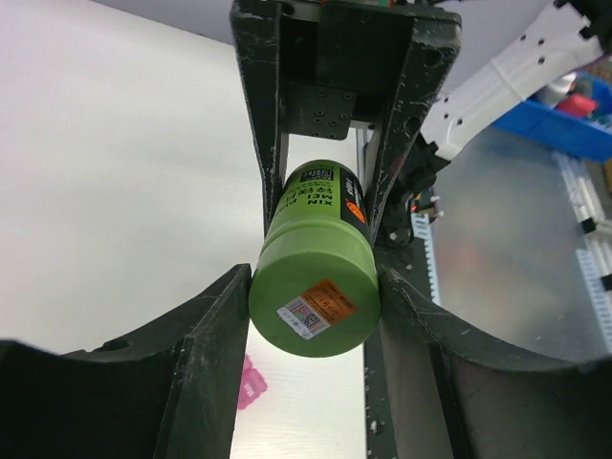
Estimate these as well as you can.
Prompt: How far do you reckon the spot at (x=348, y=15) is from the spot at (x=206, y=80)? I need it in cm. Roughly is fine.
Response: about 52 cm

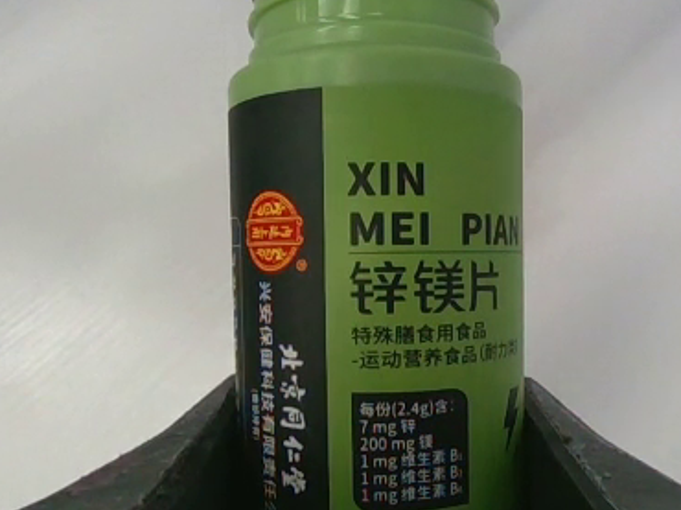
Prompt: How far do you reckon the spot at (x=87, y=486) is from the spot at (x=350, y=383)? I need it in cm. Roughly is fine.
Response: about 4 cm

